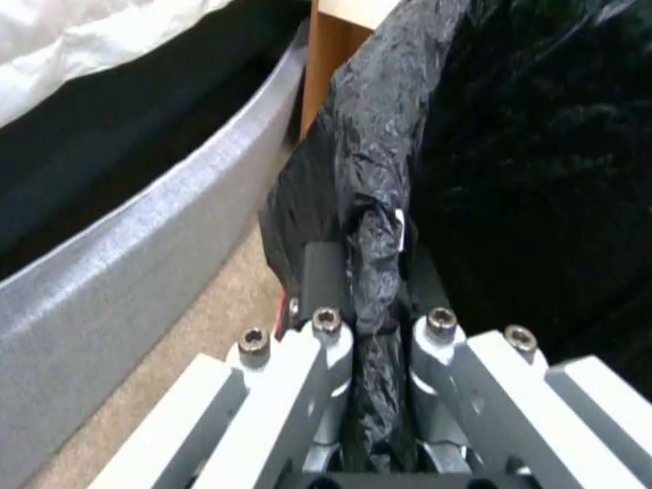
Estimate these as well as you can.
Compared with the spot at pixel (x=116, y=324), is the spot at pixel (x=197, y=286) farther from the camera? Answer: yes
From the camera's point of view, is the spot at pixel (x=311, y=51) or the spot at pixel (x=562, y=139) farther away? Answer: Probably the spot at pixel (x=311, y=51).
At what distance from the camera does the spot at pixel (x=128, y=58) appear, in inches? Answer: Roughly 14.0 inches from the viewpoint.
Tell me how far it is between the spot at pixel (x=258, y=12) and the spot at pixel (x=128, y=58). Use inches. Answer: approx 12.0 inches
Need to know the nearer one: the spot at pixel (x=210, y=162) or the spot at pixel (x=258, y=12). Answer: The nearer one is the spot at pixel (x=210, y=162).
If you stretched a string from the spot at pixel (x=311, y=51) straight to the spot at pixel (x=197, y=286), how long would it be, in inches? Answer: Roughly 17.1 inches in a straight line.
I want to know how far the spot at pixel (x=116, y=324) is from the spot at pixel (x=210, y=162). Use inches. Answer: Roughly 7.7 inches.
